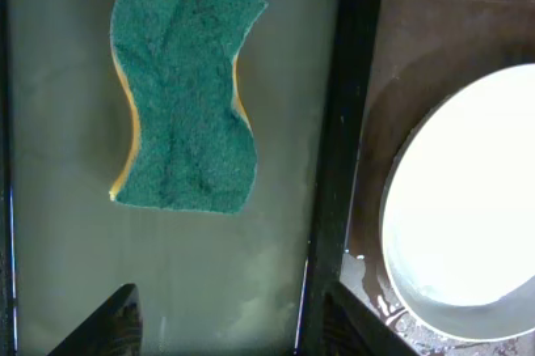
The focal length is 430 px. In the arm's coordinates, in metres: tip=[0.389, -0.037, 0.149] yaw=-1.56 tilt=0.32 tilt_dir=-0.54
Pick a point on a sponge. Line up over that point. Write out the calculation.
Sponge: at (185, 17)
Where the gripper would land: (190, 173)
Error right in the picture ~ -0.002 m
Error up in the picture ~ 0.077 m
Picture right, in the arm's axes = (cos(yaw), sin(yaw)) = (cos(-1.56), sin(-1.56)) = (0.011, -1.000)
Picture up, in the arm's axes = (-sin(yaw), cos(yaw)) = (1.000, 0.011)
Move = error right * picture right + error up * picture up = -0.002 * (0.011, -1.000) + 0.077 * (1.000, 0.011) = (0.077, 0.003) m
New position = tip + move = (0.389, -0.037) + (0.077, 0.003) = (0.466, -0.034) m
Length of the move = sqrt(0.077**2 + 0.003**2) = 0.077 m
Lined up before moving (within 0.02 m)? 0.077 >= 0.02, so no
